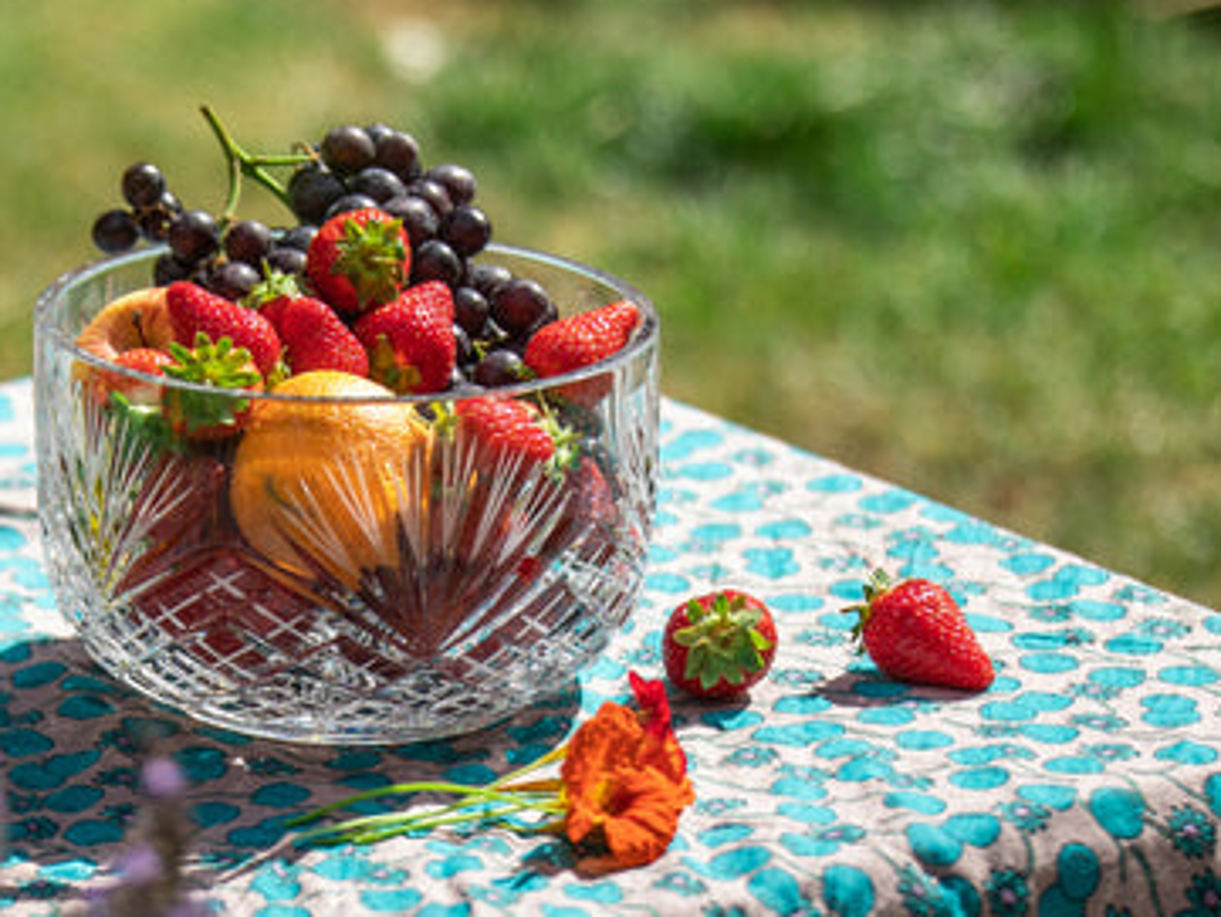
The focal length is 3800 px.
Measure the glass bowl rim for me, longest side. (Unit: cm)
20 cm
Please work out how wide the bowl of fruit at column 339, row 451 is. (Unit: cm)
21 cm
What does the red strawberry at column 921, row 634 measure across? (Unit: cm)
4 cm
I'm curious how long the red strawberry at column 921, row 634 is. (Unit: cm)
5 cm
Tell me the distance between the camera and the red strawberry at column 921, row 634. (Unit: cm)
129 cm
